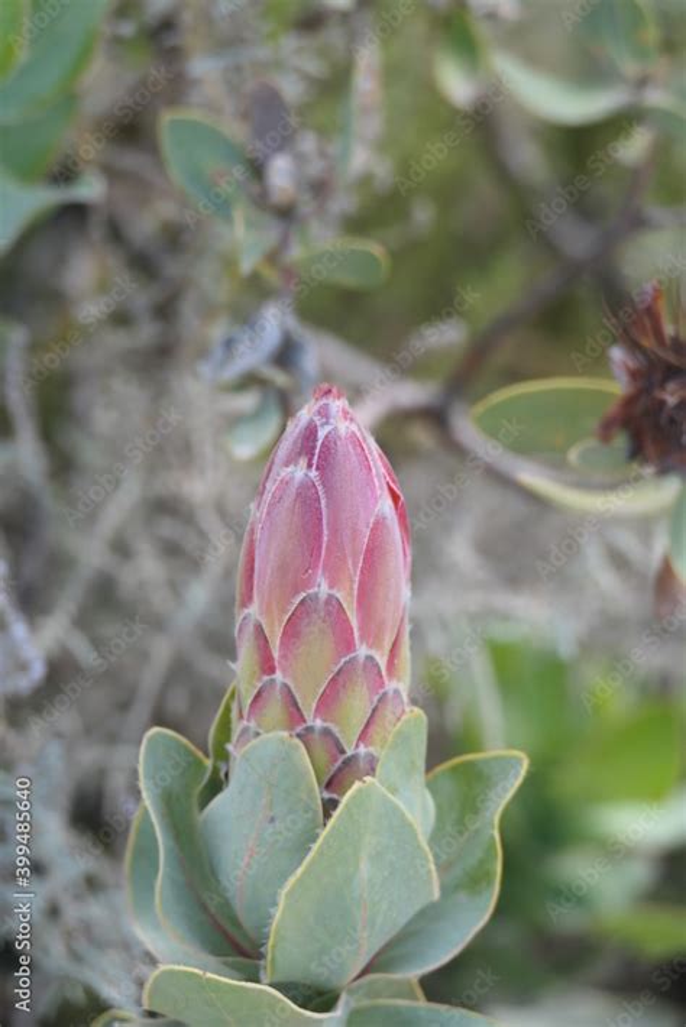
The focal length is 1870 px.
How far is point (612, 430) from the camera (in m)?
0.499
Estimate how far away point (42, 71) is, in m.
0.561
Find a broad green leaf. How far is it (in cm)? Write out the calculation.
Location: (184, 849)
Edge pixels: (155, 728), (213, 953)
Apparent size = sqrt((213 - 155)**2 + (953 - 728)**2) = 232 px
Real size ~ 5.2 cm
Depth = focal length * real size / apparent size = 1870 * 5.2 / 232 = 41.9 cm
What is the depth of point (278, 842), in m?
0.395
